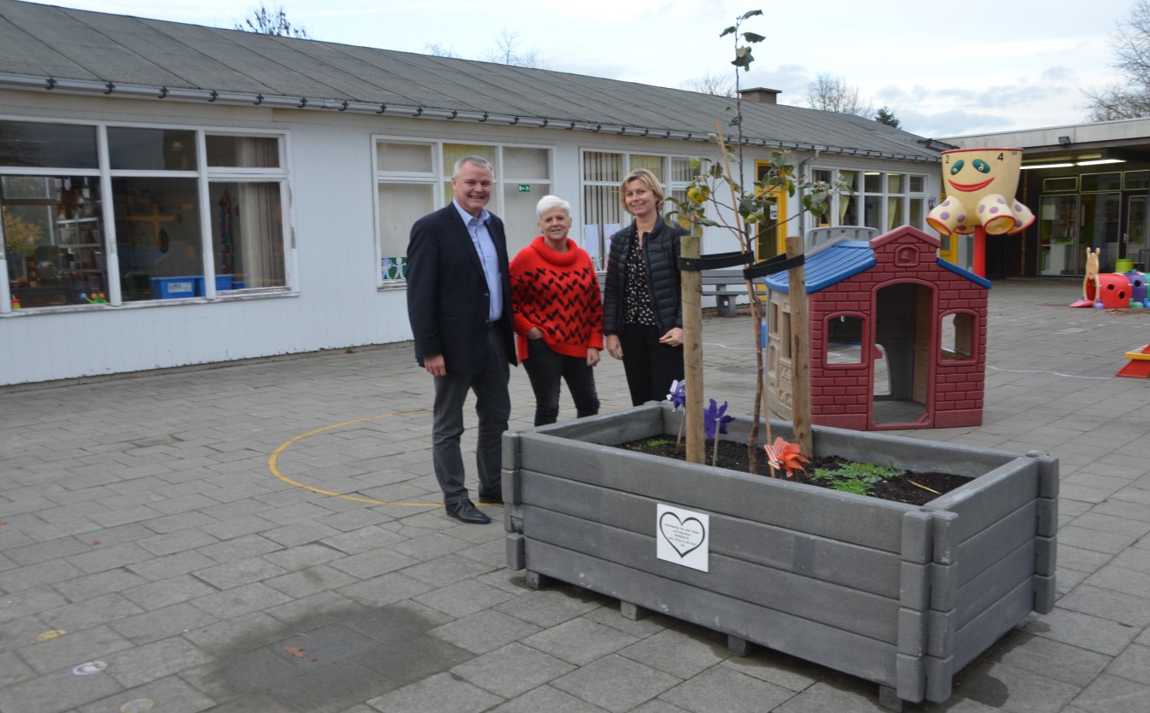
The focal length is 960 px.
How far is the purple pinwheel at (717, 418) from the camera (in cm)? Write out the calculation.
Opposite edges: (712, 398), (712, 439)
True size ≈ 18.7 cm
Size in the image = 439 - 398 = 41 px
Depth = focal length * true size / size in the image = 960 * 18.7 / 41 = 437.9 cm
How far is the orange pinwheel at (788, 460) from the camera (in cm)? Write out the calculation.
Opposite edges: (779, 436), (792, 476)
True size ≈ 17.0 cm
Size in the image = sqrt((792 - 779)^2 + (476 - 436)^2) = 42 px
Depth = focal length * true size / size in the image = 960 * 17.0 / 42 = 388.6 cm
